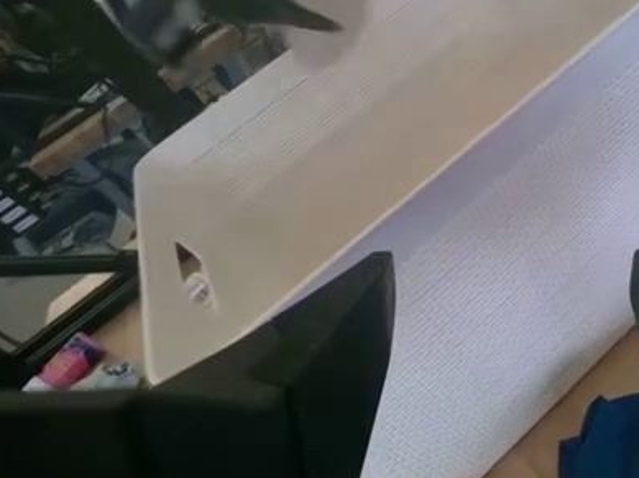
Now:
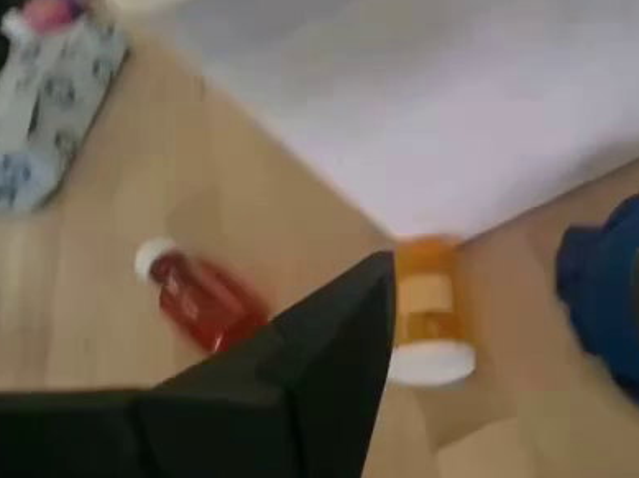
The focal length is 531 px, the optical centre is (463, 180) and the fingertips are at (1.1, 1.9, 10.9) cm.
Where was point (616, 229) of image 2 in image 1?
[589, 435]
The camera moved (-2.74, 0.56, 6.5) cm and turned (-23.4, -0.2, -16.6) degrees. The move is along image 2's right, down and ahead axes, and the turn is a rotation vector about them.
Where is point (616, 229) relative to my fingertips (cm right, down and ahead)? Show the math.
In image 1: (589, 435)
Lens distortion: small
With the camera's turn undone = (589, 435) rotated by (23.4, 0.2, 16.6) degrees = (537, 226)
Shift in x = 537 - 616 = -79 px
Pixels from centre = 537 - 463 = 74 px
Depth = (focal length × move right - pixels from centre × move ahead) / shift = (531 × (-2.74) - 74 × 6.5) / (-79) = (-1454.94 - 481) / (-79) = -1935.94 / (-79) = 24.5 cm
Right of the camera = (x - centre x) × depth / focal length = (616 - 463) × 24.5 / 531 = 7.1 cm
Down from the camera = (y - centre y) × depth / focal length = (229 - 180) × 24.5 / 531 = 2.3 cm
Offset = (right, down, depth) - fingertips = (7.1, 2.3, 24.5) - (1.1, 1.9, 10.9) = (6.0, 0.4, 13.6) cm
Would the fingertips close on that exact spot? no
